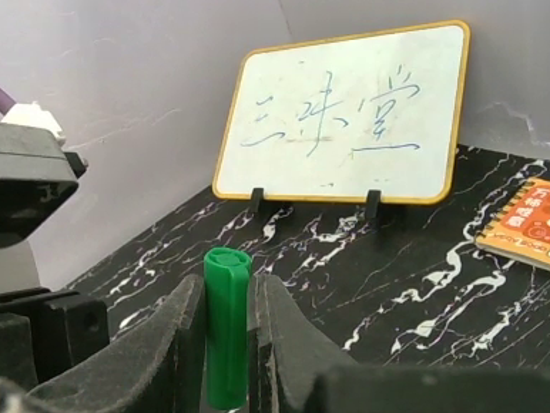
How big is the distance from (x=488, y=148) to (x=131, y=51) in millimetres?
452

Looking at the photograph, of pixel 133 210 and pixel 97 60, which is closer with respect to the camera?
pixel 97 60

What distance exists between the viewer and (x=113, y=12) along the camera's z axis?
27.18 inches

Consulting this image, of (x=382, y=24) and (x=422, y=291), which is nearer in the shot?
(x=422, y=291)

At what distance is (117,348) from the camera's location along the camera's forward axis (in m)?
0.09

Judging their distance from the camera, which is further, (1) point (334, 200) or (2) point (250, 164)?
(2) point (250, 164)

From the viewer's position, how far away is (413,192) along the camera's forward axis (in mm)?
568

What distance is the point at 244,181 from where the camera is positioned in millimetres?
687

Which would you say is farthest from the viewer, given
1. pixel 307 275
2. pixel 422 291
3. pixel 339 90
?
pixel 339 90

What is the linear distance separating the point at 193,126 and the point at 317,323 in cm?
39.4

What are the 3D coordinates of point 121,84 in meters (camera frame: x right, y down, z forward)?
(-0.197, -0.156, 0.719)

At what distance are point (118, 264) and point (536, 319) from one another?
48.3 cm

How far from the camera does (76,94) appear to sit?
2.257 ft

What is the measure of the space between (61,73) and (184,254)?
0.866 ft

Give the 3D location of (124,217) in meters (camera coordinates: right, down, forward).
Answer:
(-0.206, 0.015, 0.763)

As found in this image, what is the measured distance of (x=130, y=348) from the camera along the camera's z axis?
0.297ft

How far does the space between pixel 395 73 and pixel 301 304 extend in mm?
282

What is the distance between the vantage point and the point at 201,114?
0.80 m

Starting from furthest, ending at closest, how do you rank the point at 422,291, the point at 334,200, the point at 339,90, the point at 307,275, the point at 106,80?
the point at 106,80 > the point at 339,90 > the point at 334,200 > the point at 307,275 > the point at 422,291

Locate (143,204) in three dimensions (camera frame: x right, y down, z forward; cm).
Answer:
(-18.3, -0.3, 77.6)

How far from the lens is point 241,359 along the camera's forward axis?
0.14 m

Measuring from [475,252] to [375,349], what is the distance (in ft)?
0.45

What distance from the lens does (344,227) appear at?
2.014 feet
